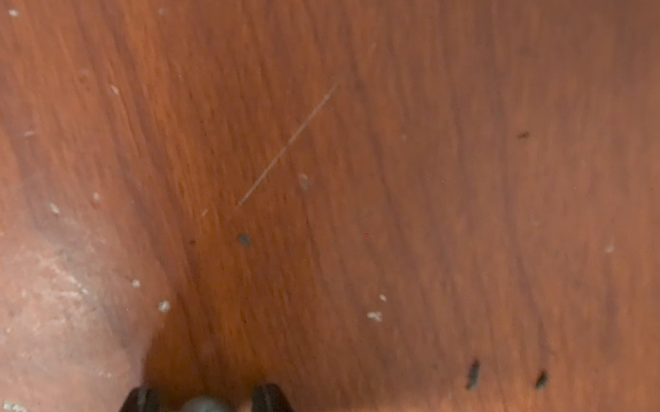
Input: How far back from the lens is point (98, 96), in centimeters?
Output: 6.8
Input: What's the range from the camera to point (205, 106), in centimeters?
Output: 7.4
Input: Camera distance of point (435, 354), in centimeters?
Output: 10.6
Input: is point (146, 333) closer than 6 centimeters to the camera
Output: No.
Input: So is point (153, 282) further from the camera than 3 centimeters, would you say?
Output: Yes.
